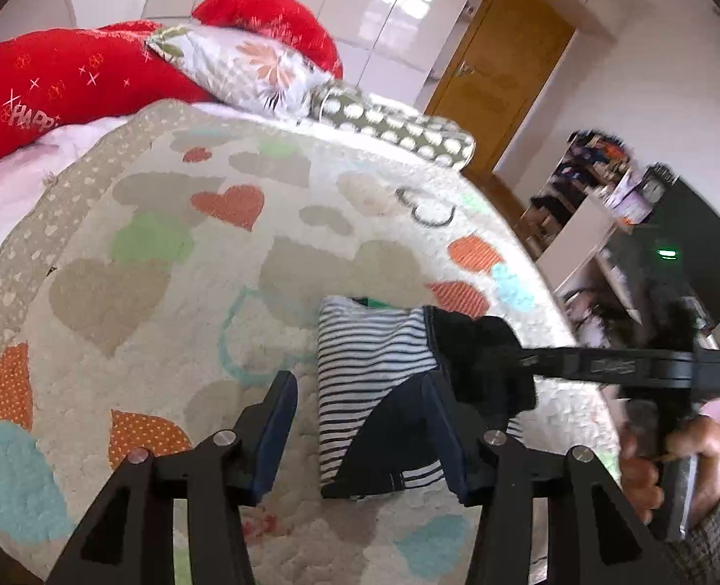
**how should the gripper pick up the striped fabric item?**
pinch a fold of the fabric gently and lift it slowly so it doesn't drag the bedding along.

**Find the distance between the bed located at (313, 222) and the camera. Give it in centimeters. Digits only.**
36.9

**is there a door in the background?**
yes, there's a wooden door at the back of the room.

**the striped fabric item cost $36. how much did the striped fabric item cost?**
it cost $36.

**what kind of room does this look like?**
it looks like a bedroom, with a big bed taking up most of the view.

